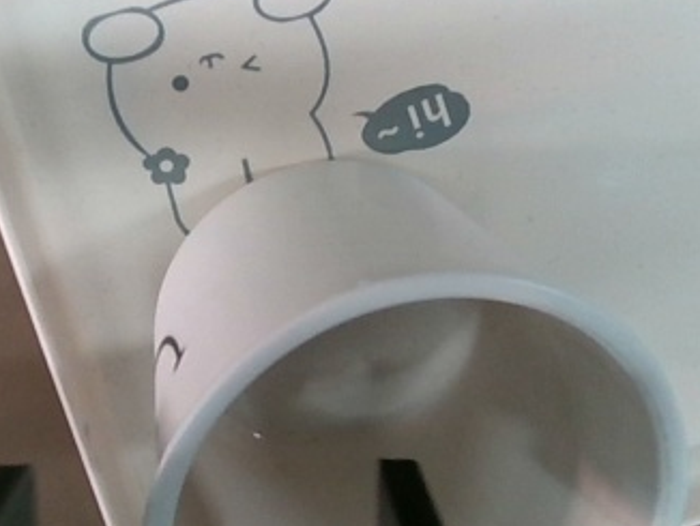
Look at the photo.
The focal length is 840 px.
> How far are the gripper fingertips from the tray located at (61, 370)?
The tray located at (61, 370) is 6.1 centimeters away.
